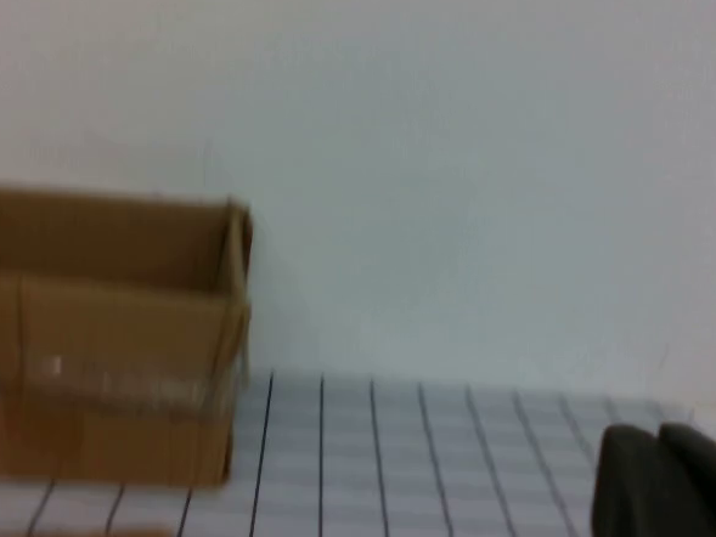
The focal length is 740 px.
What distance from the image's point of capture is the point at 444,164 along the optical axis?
615 millimetres

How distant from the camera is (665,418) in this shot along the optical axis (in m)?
0.714

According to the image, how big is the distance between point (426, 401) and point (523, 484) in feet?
0.411

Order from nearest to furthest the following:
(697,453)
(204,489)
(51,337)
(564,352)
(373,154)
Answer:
(697,453)
(51,337)
(204,489)
(373,154)
(564,352)

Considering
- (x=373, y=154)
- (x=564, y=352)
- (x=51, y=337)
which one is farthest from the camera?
(x=564, y=352)

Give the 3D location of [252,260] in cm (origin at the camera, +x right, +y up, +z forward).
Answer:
(-9.3, 0.7, 64.7)

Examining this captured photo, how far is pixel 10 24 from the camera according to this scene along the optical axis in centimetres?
55.6

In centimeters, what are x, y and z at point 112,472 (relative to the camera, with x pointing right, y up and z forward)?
(-17.3, -14.3, 52.1)

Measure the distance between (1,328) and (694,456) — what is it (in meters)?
0.441

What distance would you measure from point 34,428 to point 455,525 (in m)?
0.303

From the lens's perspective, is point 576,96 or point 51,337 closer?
point 51,337

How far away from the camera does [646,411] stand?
0.724 m

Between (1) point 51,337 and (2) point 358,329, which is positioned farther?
(2) point 358,329

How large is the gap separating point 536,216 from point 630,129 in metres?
0.102

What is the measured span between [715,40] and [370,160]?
0.936 ft

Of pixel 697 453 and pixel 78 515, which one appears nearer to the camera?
pixel 697 453

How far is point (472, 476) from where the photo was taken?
599mm

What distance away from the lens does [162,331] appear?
0.458 meters

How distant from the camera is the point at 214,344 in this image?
0.462m

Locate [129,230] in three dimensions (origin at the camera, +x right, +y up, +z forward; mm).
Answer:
(-188, 31, 610)

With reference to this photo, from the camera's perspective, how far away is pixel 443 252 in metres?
0.651

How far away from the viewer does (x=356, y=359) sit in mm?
698

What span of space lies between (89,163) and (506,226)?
1.155ft
